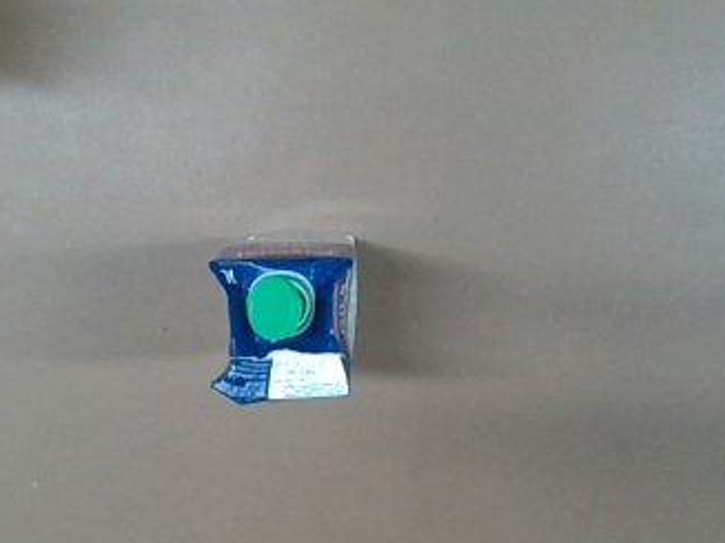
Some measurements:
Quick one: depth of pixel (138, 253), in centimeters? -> 60.7 cm
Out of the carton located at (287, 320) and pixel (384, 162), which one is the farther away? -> pixel (384, 162)
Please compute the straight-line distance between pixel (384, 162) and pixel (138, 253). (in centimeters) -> 18.6 cm
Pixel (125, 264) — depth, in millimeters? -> 607 mm
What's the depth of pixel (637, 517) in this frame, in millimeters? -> 635 mm
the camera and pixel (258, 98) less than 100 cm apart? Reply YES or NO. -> YES
